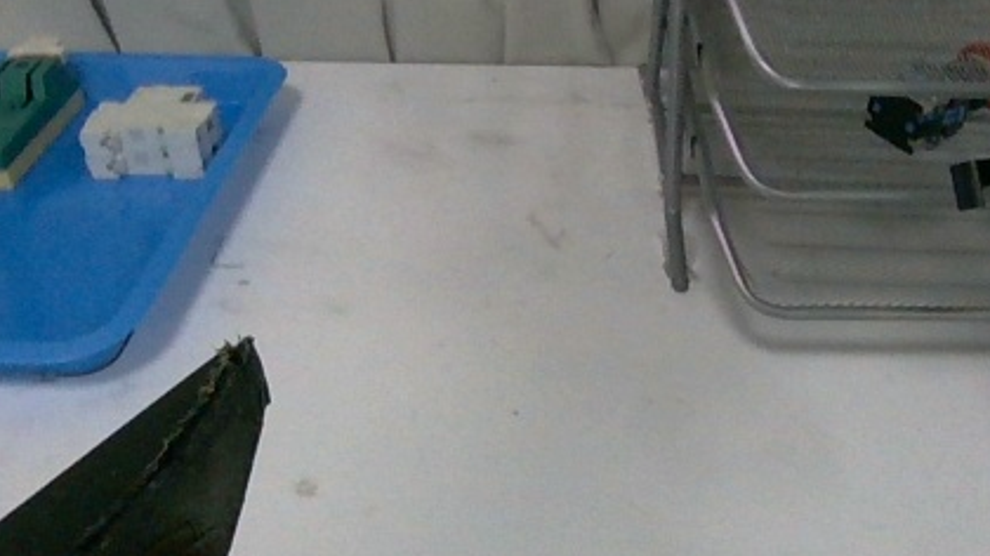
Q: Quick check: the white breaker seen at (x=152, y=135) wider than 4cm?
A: Yes.
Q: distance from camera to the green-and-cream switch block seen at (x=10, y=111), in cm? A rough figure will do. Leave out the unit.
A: 63
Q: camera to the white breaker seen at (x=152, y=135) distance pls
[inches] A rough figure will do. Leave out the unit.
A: 24
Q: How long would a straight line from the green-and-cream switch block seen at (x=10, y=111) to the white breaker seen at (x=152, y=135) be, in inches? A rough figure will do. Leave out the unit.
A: 4
